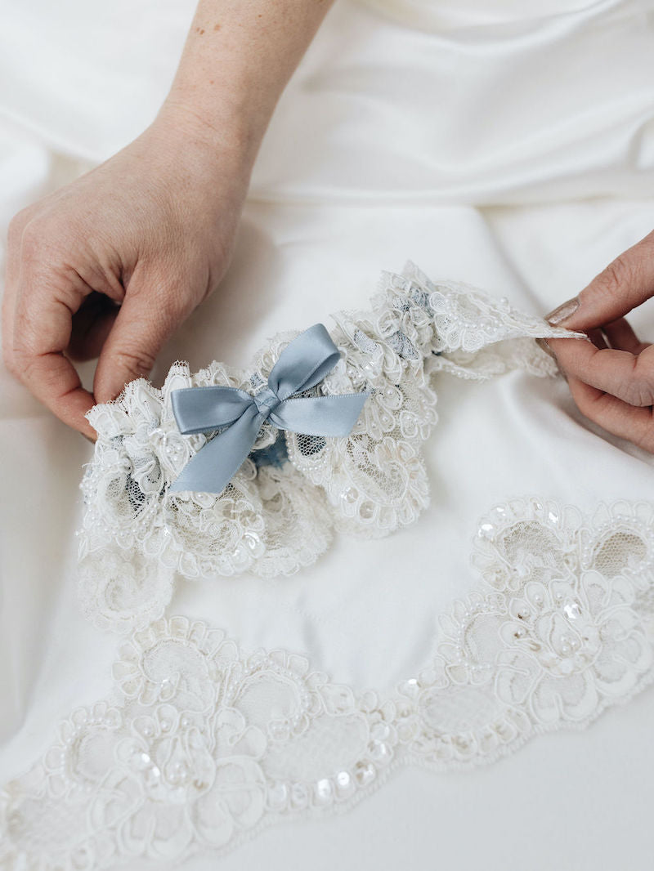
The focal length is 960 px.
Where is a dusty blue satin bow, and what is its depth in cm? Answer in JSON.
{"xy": [263, 407], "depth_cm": 32.9}
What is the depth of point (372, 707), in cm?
31.6
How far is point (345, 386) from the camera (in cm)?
33.1
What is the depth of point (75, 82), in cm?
42.9
